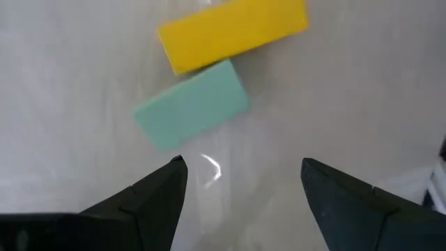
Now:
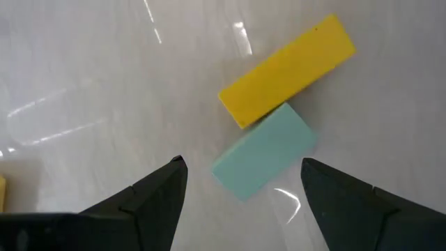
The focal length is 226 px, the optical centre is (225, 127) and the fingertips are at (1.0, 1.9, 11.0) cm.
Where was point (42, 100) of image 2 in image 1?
out of view
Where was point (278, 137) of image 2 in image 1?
[212, 95]
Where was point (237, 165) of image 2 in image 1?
[162, 115]
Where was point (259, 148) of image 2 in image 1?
[190, 102]
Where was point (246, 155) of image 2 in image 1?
[174, 106]
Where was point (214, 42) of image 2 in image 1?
out of view
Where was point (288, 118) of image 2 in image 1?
[226, 76]
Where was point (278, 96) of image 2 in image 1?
[223, 49]
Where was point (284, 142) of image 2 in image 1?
[217, 102]
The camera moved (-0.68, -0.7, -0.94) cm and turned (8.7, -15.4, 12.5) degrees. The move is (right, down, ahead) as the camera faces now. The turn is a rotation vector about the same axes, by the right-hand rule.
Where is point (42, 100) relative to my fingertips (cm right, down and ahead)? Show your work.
In image 1: out of view, so can't triangulate
Estimated depth ≈ 14.9 cm
Right of the camera = (x - centre x) · depth / focal length = (42 - 225) · 14.9 / 226 = -12.1 cm
Down from the camera = (y - centre y) · depth / focal length = (100 - 127) · 14.9 / 226 = -1.8 cm
Offset = (right, down, depth) - fingertips = (-12.1, -1.8, 14.9) - (1.0, 1.9, 11.0) = (-13.1, -3.7, 3.9) cm
Between the fingers? no
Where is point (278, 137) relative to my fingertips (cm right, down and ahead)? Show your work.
In image 1: (212, 95)
Lens distortion: small
With the camera's turn undone = (212, 95) rotated by (-8.7, 15.4, -12.5) degrees = (270, 126)
Shift in y = 126 - 137 = -11 px
Pixels from centre = 126 - 127 = -1 px
Depth = (focal length · move down - pixels from centre · move ahead) / shift = (226 · (-0.7) - (-1) · (-0.94)) / (-11) = (-158.2 - 0.94) / (-11) = -159.14 / (-11) = 14.5 cm
Right of the camera = (x - centre x) · depth / focal length = (278 - 225) · 14.5 / 226 = 3.4 cm
Down from the camera = (y - centre y) · depth / focal length = (137 - 127) · 14.5 / 226 = 0.6 cm
Offset = (right, down, depth) - fingertips = (3.4, 0.6, 14.5) - (1.0, 1.9, 11.0) = (2.4, -1.3, 3.5) cm
Between the fingers? no
